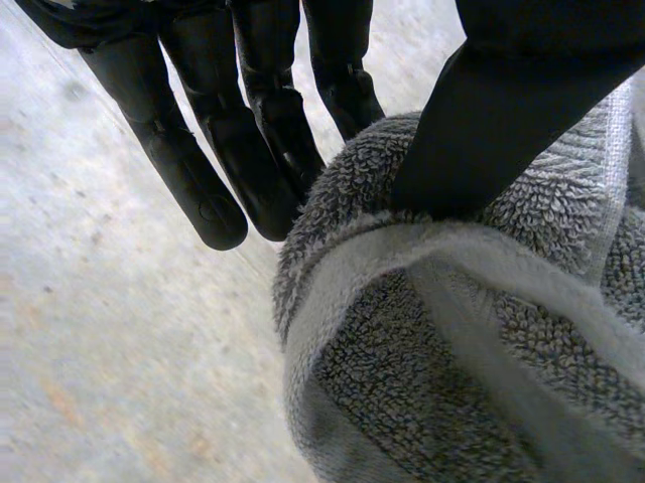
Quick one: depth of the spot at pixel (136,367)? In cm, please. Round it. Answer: 59 cm
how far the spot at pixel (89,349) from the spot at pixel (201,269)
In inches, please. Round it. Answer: 8 in
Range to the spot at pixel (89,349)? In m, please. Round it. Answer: 0.58 m
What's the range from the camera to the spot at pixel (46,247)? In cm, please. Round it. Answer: 62 cm
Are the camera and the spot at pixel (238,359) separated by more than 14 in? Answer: yep
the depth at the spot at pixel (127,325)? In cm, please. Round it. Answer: 61 cm
